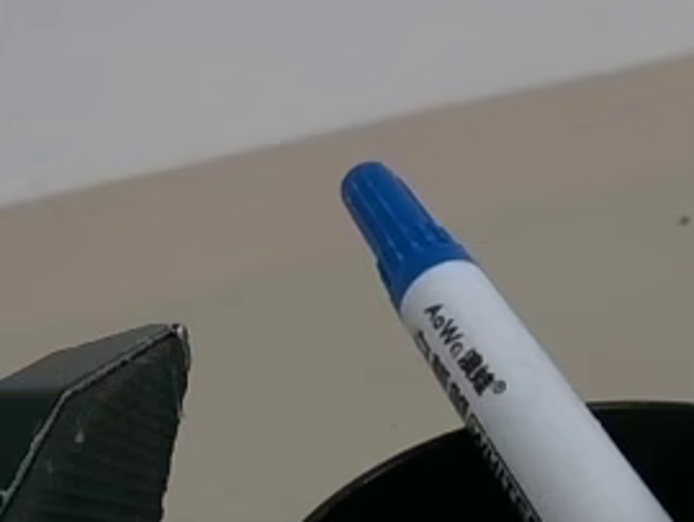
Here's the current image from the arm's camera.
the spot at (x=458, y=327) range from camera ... 14 centimetres
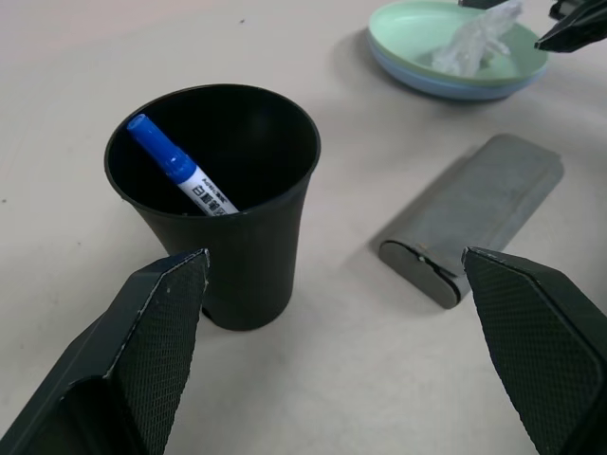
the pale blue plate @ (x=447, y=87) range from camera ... 36 centimetres
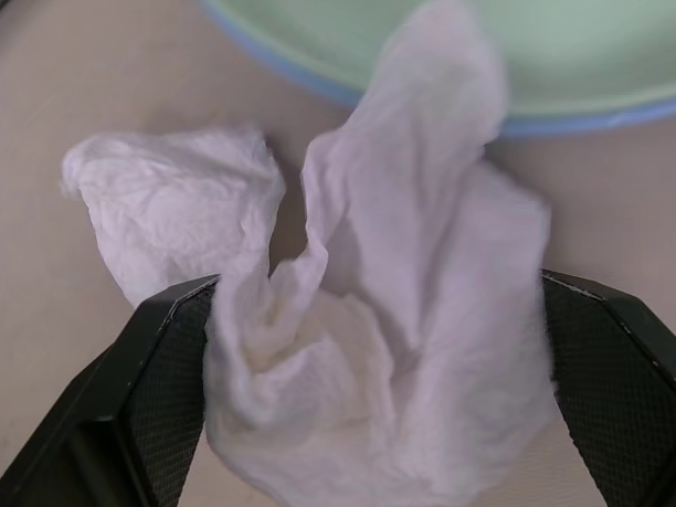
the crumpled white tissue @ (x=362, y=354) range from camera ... 8 centimetres
